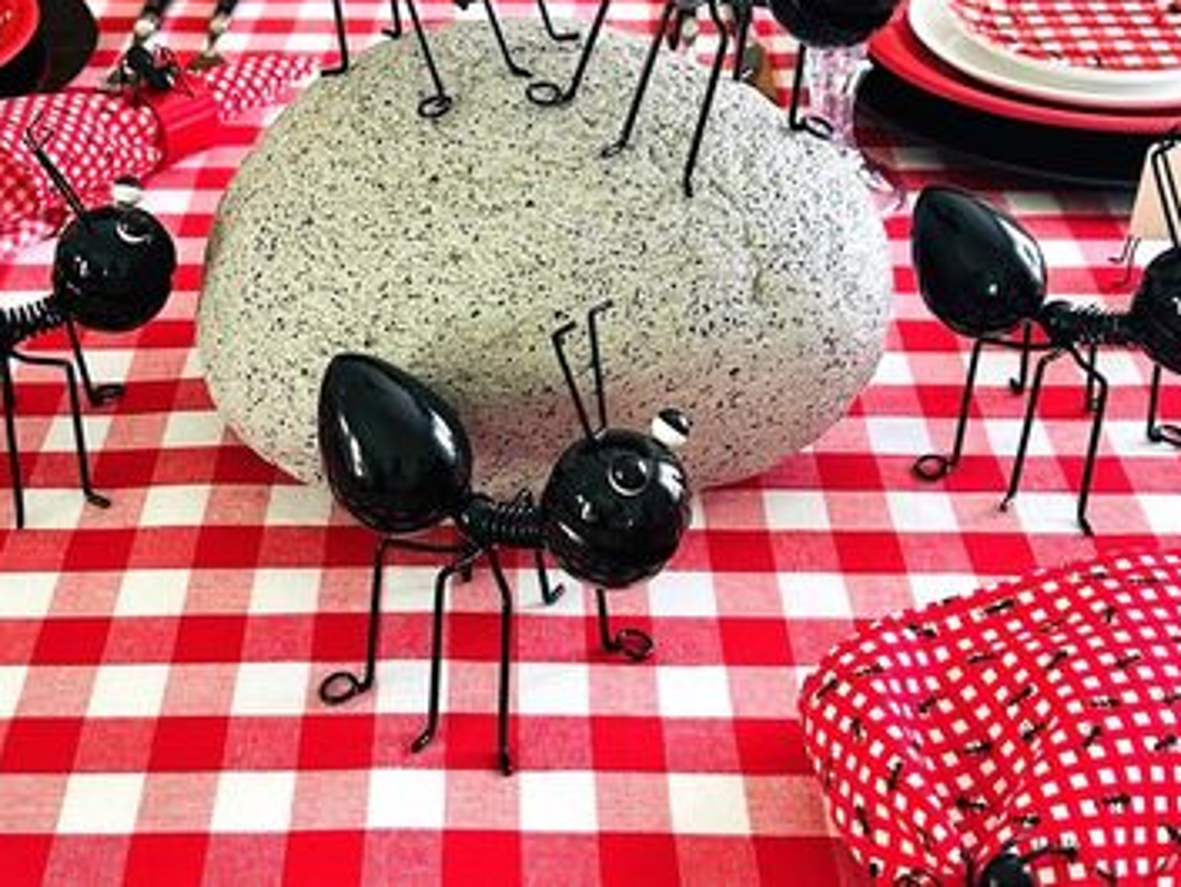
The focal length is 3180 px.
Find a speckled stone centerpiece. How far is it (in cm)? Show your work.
Pixel: (540, 259)
Edges: (212, 239), (888, 279)
Size in the image = √((888 − 212)² + (279 − 239)²) = 677 px
Real size ≈ 25.0 cm
Distance from the camera = focal length × real size ÷ size in the image = 3180 × 25.0 ÷ 677 = 117.4 cm
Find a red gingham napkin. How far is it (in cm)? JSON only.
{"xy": [75, 128], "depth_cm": 141.8}
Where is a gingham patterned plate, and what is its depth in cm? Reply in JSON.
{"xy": [1102, 15], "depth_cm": 155.8}
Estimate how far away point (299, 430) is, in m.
1.185
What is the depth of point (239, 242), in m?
1.201
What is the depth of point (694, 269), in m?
1.164
